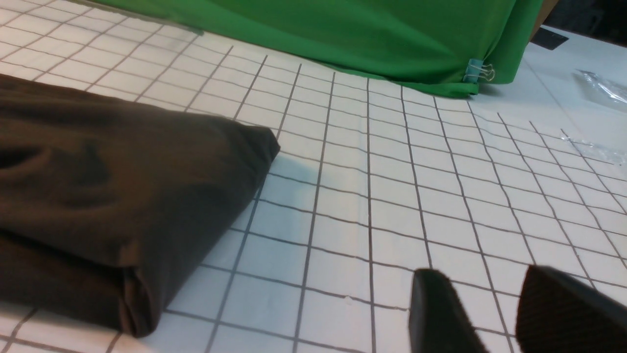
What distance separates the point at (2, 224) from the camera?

About 22.8 centimetres.

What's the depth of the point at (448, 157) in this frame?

About 52.0 centimetres.

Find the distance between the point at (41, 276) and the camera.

About 23.1 centimetres.

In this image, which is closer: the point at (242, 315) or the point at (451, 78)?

The point at (242, 315).

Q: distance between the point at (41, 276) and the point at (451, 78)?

About 59.3 centimetres.

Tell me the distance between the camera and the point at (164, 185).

About 27.1 centimetres.

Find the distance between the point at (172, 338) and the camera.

About 25.1 centimetres.

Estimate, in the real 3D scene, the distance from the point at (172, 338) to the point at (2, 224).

About 10.6 centimetres.

